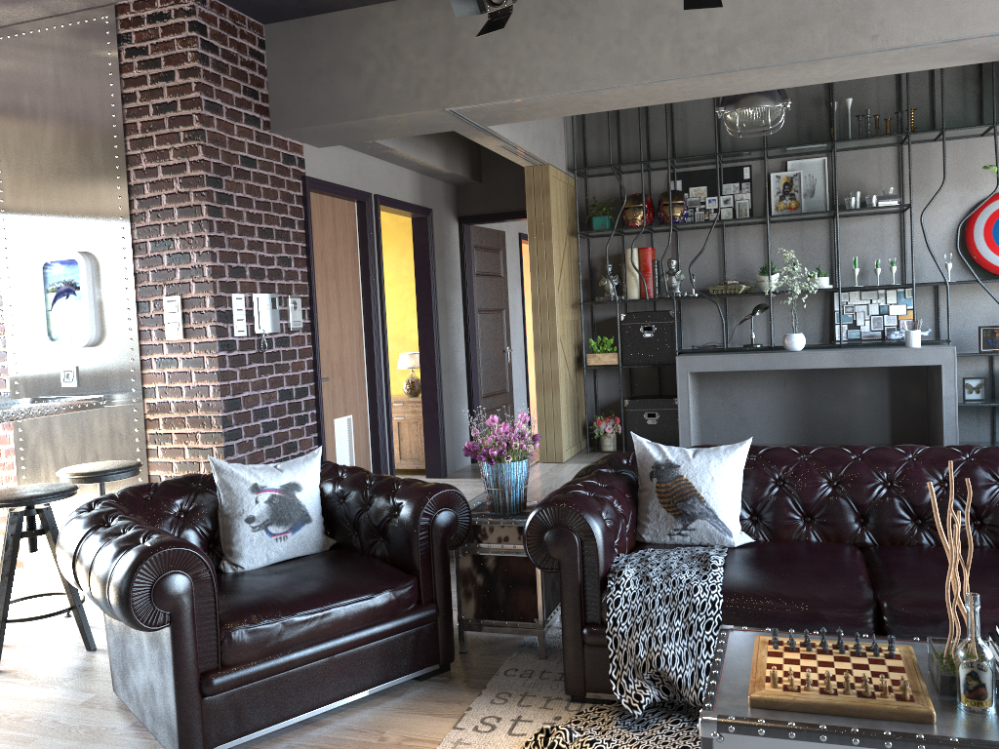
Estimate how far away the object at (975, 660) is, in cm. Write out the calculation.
Edge pixels: (970, 593), (979, 713)
Actual size: about 29.4 cm
Apparent size = sqrt((979 - 970)^2 + (713 - 593)^2) = 120 px
Focal length: about 870 px
Distance = focal length * actual size / apparent size = 870 * 29.4 / 120 = 213.2 cm
